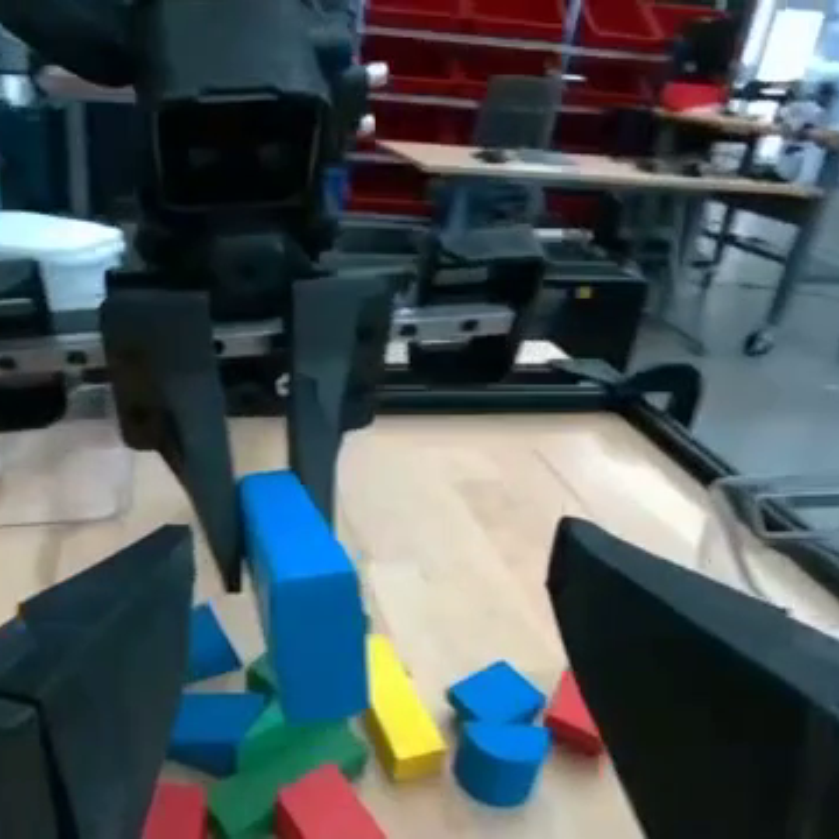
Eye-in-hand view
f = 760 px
Where along the depth axis is the blue bar seen at (301, 572), counting from the camera?
=> Depth: 12.3 cm.
If I want the fingers aimed exactly at the blue bar seen at (301, 572), how do I shift them without going forward?
=> Just 1.2 cm left and 1.0 cm down.
